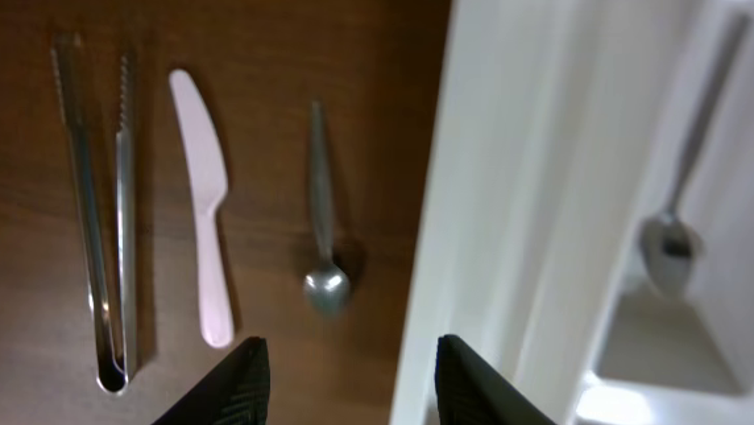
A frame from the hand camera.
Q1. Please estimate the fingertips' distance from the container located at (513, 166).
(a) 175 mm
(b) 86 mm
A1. (a)

